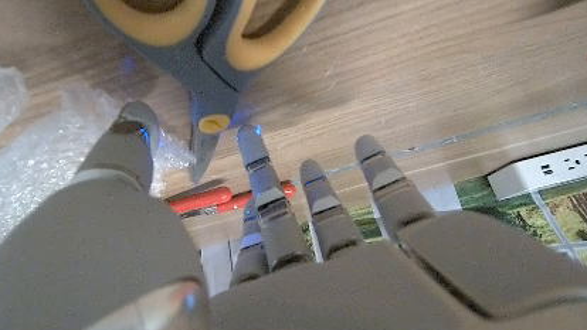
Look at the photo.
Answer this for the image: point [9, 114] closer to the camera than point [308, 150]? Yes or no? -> Yes
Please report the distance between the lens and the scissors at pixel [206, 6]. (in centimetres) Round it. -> 10
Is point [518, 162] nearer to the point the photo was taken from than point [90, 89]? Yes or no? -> No
